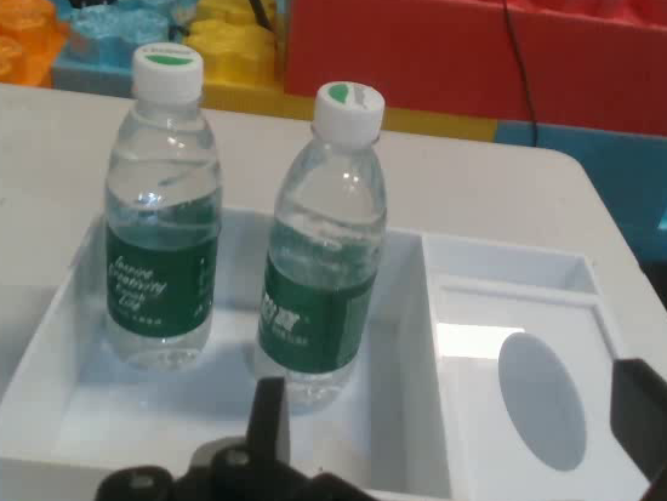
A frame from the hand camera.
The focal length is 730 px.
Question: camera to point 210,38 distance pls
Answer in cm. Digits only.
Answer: 99.2

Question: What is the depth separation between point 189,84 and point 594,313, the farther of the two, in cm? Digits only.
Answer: 8.6

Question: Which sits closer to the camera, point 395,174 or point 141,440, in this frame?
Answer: point 141,440

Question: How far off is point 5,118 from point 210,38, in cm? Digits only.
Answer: 41.1

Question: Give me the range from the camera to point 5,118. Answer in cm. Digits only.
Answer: 63.9

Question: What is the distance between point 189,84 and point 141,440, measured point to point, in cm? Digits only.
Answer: 19.0

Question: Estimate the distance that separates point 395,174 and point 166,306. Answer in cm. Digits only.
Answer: 32.7

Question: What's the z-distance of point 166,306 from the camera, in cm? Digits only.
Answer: 39.5

